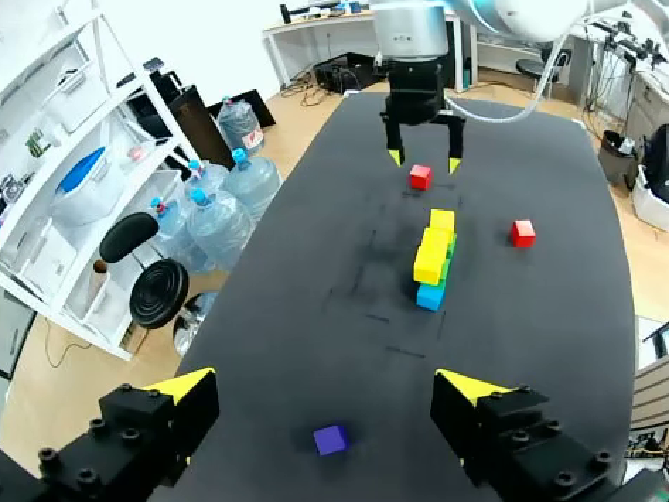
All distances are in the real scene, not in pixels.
What's the length of the vector from pixel (294, 115) to pixel (331, 362)? Round it. Roughly 231cm.
What's the length of the vector from pixel (167, 58) to pixel (112, 303)? Round it. Roughly 165cm.
What's the length of the vector from pixel (160, 378) to pixel (399, 44)? Round it. Roughly 157cm.
Compute the depth of pixel (331, 362) in camera coordinates. Round it. Roughly 37cm.
Need the farther of pixel (112, 303) and pixel (335, 200) from the camera. Pixel (112, 303).
distance from camera to pixel (160, 378)? Round it. Roughly 119cm.
